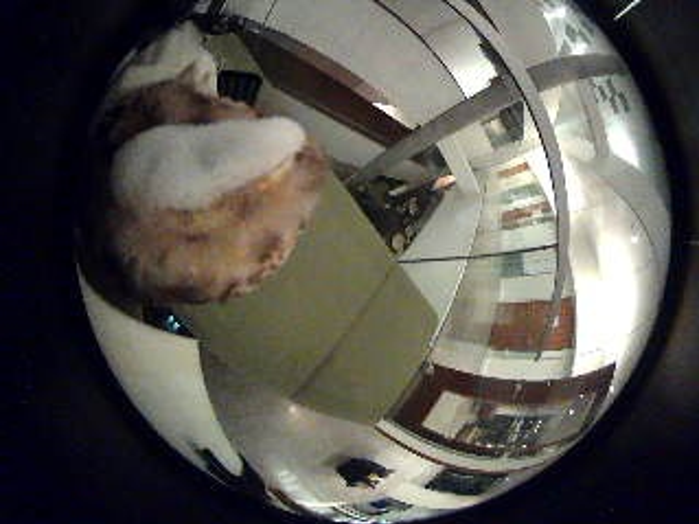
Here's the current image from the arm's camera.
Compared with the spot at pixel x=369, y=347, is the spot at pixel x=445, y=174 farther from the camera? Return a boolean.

true

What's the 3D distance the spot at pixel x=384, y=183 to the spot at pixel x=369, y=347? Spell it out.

seven hundred four centimetres

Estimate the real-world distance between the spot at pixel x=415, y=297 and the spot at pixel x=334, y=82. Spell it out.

five hundred ninety-five centimetres

